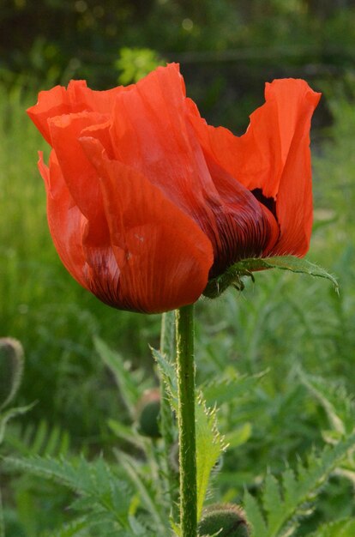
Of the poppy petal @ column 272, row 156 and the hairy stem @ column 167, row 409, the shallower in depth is the poppy petal.
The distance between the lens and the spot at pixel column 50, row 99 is 45.0 cm.
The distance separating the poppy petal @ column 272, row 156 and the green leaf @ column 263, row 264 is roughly 4.9 cm.
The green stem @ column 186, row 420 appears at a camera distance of 42.9 cm.
